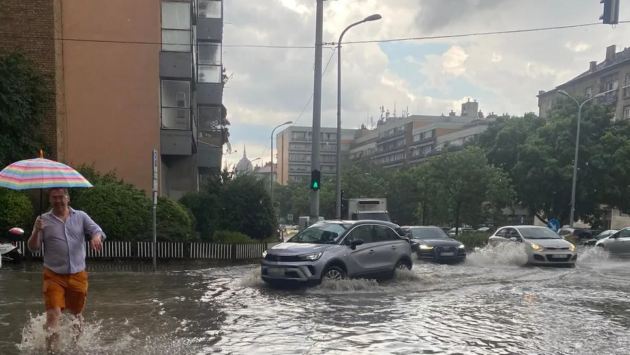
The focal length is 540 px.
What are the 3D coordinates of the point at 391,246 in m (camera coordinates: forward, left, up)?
(13.42, -1.88, -1.71)

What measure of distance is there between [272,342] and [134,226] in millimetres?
11660

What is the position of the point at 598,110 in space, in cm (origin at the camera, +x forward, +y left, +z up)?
(4112, -2061, 483)

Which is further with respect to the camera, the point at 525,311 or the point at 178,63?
the point at 178,63

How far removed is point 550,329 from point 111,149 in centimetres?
1874

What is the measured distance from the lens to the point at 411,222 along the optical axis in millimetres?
61266

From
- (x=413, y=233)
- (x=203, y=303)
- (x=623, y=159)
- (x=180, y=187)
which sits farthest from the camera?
(x=623, y=159)

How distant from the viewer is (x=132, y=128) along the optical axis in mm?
22235

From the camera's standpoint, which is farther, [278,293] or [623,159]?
[623,159]

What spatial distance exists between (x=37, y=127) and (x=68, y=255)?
15.0 metres

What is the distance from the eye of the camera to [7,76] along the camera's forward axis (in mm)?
17091

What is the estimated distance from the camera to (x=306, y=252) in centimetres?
1164

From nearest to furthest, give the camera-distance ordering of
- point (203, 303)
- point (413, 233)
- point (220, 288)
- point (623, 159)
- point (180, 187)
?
point (203, 303) → point (220, 288) → point (413, 233) → point (180, 187) → point (623, 159)

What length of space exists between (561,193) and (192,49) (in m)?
30.0

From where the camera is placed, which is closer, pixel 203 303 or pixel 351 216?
pixel 203 303

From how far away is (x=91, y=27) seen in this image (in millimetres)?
21532

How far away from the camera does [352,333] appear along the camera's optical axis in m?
7.70

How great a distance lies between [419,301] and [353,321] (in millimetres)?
2752

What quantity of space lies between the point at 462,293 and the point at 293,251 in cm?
393

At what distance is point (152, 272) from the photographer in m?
15.0

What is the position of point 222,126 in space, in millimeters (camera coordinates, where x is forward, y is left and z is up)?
(33254, 5818, 3140)

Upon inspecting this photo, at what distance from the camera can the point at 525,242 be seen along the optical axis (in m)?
19.8

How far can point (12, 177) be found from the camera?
762cm
